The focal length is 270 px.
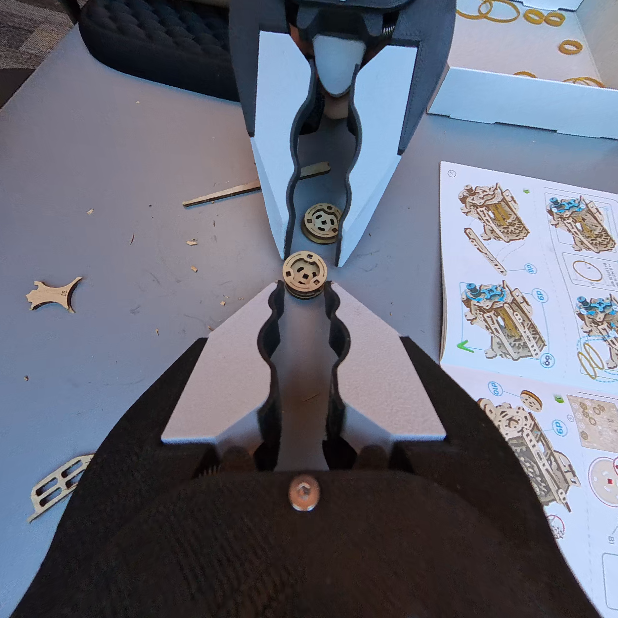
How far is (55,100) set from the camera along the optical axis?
7.72 inches

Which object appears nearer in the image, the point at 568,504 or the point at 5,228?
the point at 568,504

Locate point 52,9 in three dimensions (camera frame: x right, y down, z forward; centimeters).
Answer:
(-124.4, -145.5, 128.0)

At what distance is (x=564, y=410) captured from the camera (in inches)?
5.83

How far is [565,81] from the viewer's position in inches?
9.50

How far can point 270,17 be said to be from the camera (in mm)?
115

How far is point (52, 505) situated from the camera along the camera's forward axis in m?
0.122

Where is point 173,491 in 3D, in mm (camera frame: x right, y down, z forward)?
(-26, 35, 51)

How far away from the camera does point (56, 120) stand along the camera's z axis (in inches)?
7.49

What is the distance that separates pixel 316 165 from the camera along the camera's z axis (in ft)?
0.623

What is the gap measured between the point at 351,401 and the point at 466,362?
0.376ft

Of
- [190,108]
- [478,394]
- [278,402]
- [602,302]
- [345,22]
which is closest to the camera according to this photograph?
[278,402]

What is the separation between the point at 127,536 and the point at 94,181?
213 mm

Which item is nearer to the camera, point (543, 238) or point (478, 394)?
point (478, 394)

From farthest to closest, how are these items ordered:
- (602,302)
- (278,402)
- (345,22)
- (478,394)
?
1. (602,302)
2. (478,394)
3. (345,22)
4. (278,402)

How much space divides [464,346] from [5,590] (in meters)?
0.241

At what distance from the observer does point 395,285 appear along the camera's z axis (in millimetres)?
170

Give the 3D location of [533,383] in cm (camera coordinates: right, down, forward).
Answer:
(12.9, 4.3, 15.4)

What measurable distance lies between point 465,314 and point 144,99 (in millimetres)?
277

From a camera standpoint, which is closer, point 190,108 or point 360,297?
point 360,297

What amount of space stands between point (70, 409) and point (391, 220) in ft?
0.709

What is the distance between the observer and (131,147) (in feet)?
0.616

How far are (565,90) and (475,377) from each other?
0.221m
